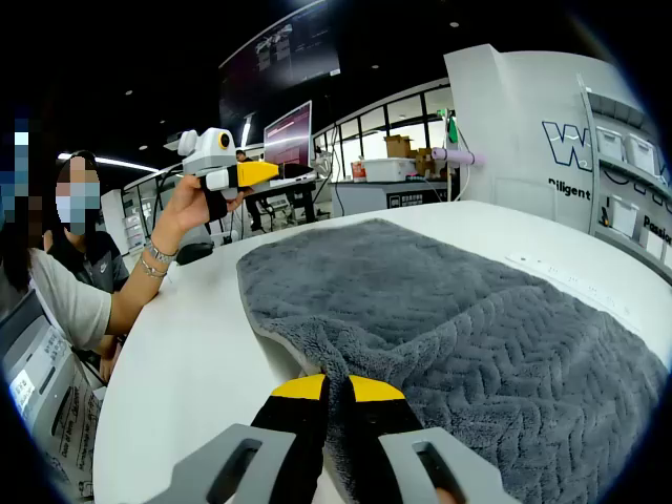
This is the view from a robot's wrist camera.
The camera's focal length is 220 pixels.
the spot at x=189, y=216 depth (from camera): 27.1 centimetres
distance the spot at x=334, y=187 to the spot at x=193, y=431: 281.9 centimetres
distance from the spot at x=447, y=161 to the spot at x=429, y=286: 209.2 centimetres
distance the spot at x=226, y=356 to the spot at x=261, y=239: 38.9 centimetres
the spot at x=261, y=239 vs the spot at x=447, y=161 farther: the spot at x=447, y=161
